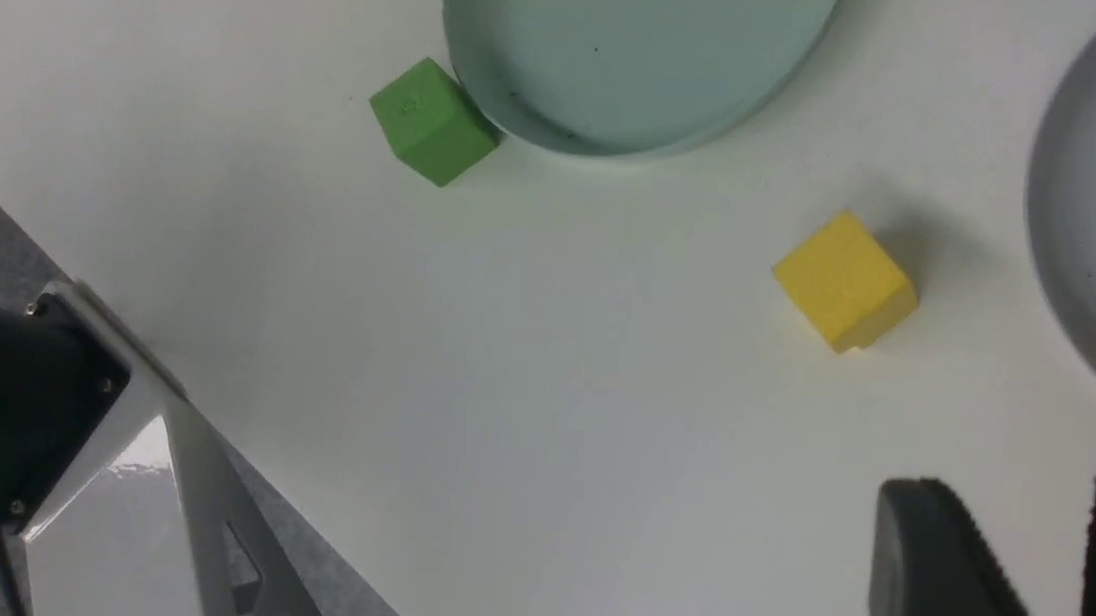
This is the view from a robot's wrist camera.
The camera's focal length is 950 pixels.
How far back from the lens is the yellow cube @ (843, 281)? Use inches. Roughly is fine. Approximately 13 inches.
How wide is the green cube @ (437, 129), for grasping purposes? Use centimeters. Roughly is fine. Approximately 4 centimeters.
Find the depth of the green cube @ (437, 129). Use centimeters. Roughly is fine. The green cube @ (437, 129) sits about 40 centimeters away.
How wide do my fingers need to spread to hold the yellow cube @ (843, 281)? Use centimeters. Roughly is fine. About 3 centimeters.
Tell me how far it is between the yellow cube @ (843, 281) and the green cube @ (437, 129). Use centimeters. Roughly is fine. roughly 19 centimeters
